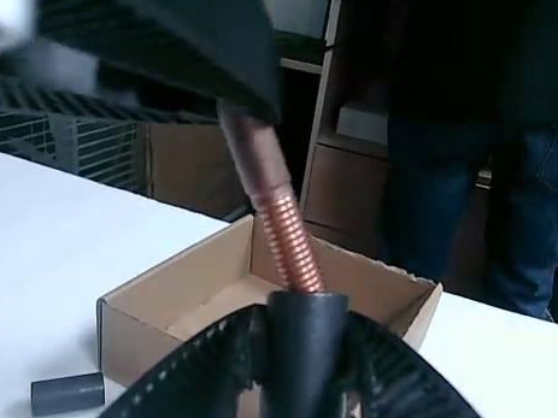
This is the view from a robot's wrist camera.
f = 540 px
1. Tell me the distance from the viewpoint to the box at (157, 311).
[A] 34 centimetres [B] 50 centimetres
[A]
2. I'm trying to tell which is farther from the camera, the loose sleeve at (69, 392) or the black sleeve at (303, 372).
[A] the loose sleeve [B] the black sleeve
[A]
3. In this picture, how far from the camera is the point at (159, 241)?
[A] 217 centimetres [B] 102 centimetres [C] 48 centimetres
[C]
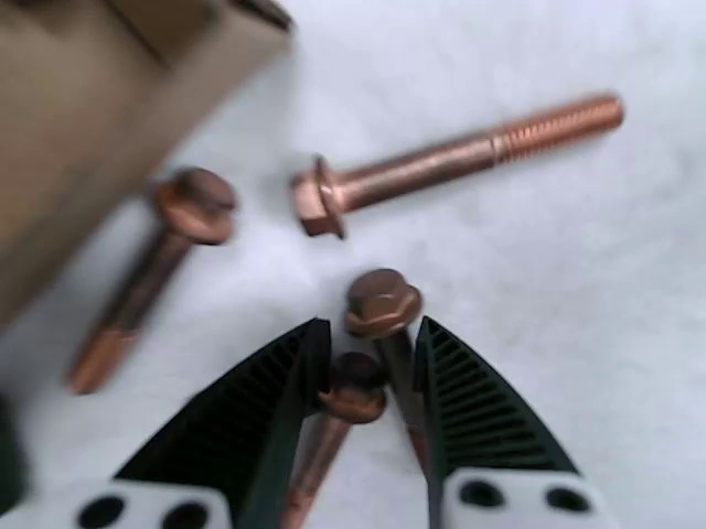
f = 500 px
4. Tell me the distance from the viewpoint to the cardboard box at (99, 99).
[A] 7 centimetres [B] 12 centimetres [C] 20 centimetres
[B]
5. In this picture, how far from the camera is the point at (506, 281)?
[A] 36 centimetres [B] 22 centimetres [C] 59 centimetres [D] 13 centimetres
[D]
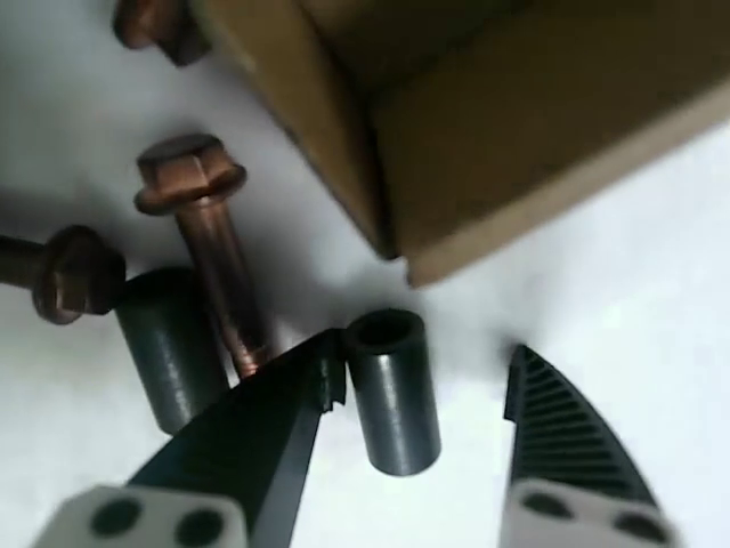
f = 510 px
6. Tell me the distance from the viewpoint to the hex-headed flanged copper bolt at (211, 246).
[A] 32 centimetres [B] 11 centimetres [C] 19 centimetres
[B]
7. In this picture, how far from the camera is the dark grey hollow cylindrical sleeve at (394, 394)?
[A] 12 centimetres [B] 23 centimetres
[A]
